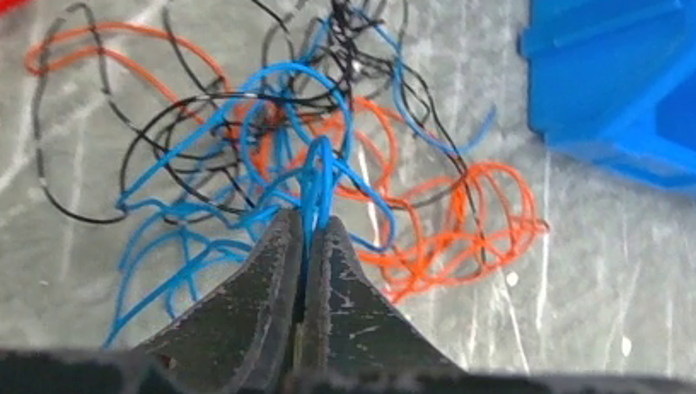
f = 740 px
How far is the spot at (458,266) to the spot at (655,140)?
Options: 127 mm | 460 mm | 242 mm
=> 127 mm
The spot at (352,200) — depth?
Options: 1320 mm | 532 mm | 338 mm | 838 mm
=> 338 mm
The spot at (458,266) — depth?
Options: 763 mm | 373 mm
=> 373 mm
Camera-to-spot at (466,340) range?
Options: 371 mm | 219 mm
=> 371 mm
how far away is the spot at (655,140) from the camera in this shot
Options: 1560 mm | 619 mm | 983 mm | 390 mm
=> 390 mm
